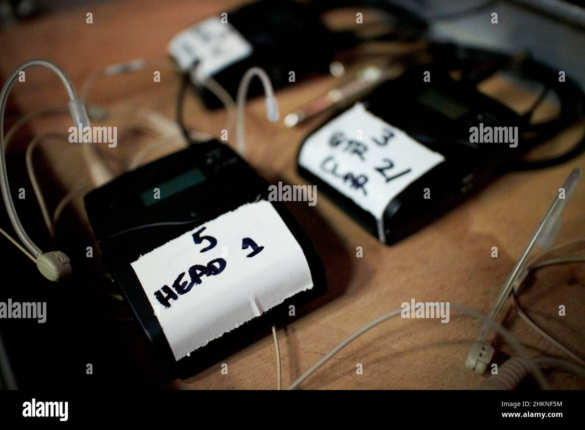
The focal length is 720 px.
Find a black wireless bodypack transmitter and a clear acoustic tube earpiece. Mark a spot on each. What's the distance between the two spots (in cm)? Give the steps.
Black wireless bodypack transmitter: at (202, 253), depth ≈ 28.8 cm
Clear acoustic tube earpiece: at (241, 102), depth ≈ 36.8 cm
Offset in the image plane ≈ 7.4 cm
Depth offset = 36.8 − 28.8 = 8.0 cm
Straight-line distance = √(offset in the image plane² + depth offset²) = √(7.4² + 8.0²) = 10.9 cm
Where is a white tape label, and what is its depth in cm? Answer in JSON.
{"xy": [222, 275], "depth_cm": 28.1}
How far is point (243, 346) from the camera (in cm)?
29.4
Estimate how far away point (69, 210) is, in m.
0.343
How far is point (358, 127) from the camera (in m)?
0.339
